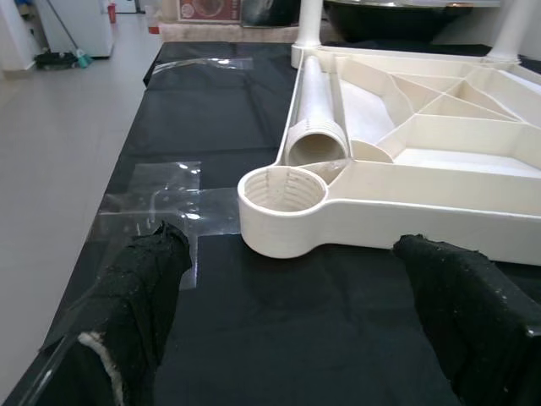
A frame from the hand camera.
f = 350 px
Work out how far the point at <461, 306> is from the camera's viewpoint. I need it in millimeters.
74
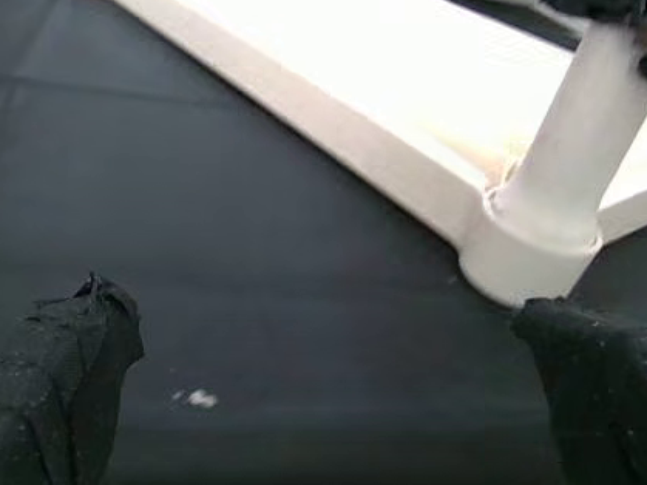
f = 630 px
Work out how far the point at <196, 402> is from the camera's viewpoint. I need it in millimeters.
189
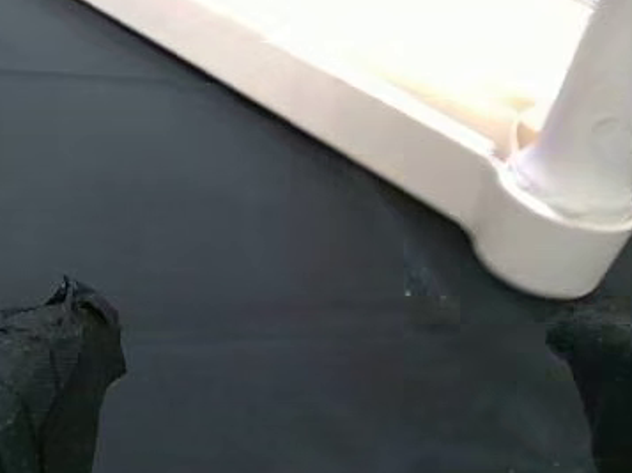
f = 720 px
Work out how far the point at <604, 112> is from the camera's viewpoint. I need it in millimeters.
253
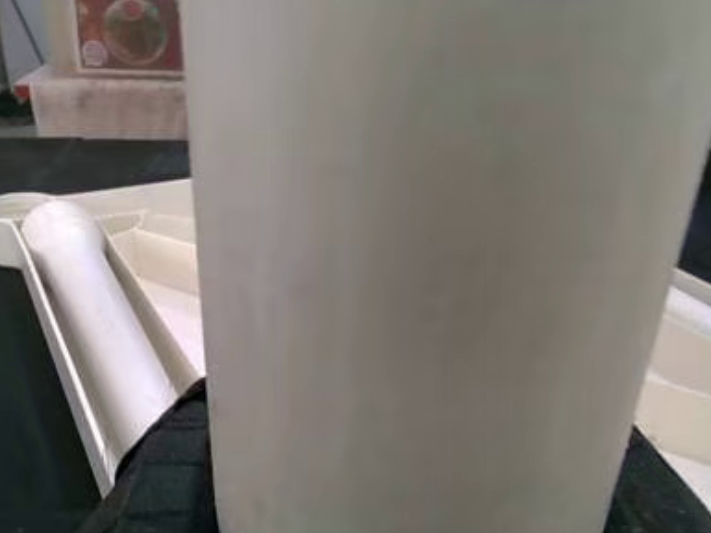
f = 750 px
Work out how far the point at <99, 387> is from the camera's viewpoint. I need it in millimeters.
320
